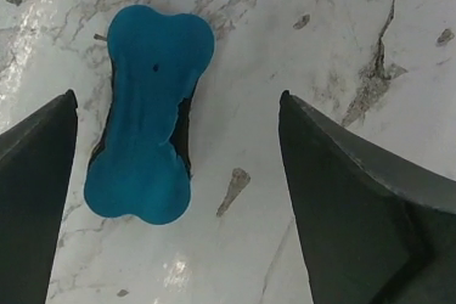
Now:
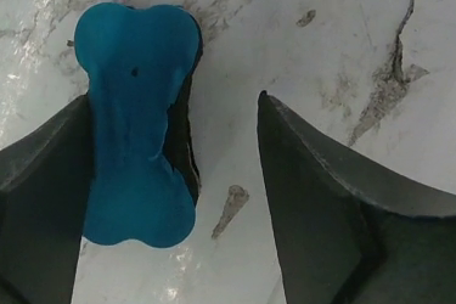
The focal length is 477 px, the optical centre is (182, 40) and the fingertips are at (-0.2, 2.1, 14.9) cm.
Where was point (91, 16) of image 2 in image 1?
[122, 18]
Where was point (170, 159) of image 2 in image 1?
[176, 146]
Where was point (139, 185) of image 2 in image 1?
[145, 167]
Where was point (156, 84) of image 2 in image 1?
[173, 79]
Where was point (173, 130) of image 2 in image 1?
[181, 121]
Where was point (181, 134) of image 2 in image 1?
[186, 123]
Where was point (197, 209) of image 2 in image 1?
[192, 190]
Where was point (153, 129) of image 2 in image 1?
[165, 119]
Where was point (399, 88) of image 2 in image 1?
[381, 84]
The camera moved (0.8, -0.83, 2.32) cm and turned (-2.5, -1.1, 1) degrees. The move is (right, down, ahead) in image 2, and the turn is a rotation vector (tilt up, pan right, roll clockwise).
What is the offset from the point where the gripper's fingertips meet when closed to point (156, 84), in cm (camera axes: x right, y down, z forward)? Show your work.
Match in image 1: (173, 79)
Lens distortion: small
With the camera's turn undone = (173, 79) rotated by (2.5, 1.1, -1) degrees = (183, 58)
Parallax in x = 183 - 156 = 27 px
Pixels from centre = 183 - 182 = 1 px
Depth = (focal length * move right - pixels from centre * move ahead) / parallax = (477 * 0.8 - 1 * 2.32) / 27 = (381.6 - 2.32) / 27 = 379.28 / 27 = 14.0 cm
Right of the camera = (x - centre x) * depth / focal length = (156 - 182) * 14.0 / 477 = -0.8 cm
Down from the camera = (y - centre y) * depth / focal length = (84 - 40) * 14.0 / 477 = 1.3 cm
Offset = (right, down, depth) - fingertips = (-0.8, 1.3, 14.0) - (-0.2, 2.1, 14.9) = (-0.6, -0.8, -0.9) cm
Would closing now pinch that exact spot? maybe
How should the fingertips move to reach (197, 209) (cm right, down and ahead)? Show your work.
Match in image 1: (192, 190)
Lens distortion: small
With the camera's turn undone = (192, 190) rotated by (2.5, 1.1, -1) degrees = (203, 167)
Parallax in y = 167 - 209 = -42 px
Pixels from centre = 167 - 40 = 127 px
Depth = (focal length * move down - pixels from centre * move ahead) / parallax = (477 * (-0.83) - 127 * 2.32) / (-42) = (-395.91 - 294.64) / (-42) = -690.55 / (-42) = 16.4 cm
Right of the camera = (x - centre x) * depth / focal length = (197 - 182) * 16.4 / 477 = 0.5 cm
Down from the camera = (y - centre y) * depth / focal length = (209 - 40) * 16.4 / 477 = 5.8 cm
Offset = (right, down, depth) - fingertips = (0.5, 5.8, 16.4) - (-0.2, 2.1, 14.9) = (0.7, 3.7, 1.5) cm
Would closing now pinch that exact spot? no
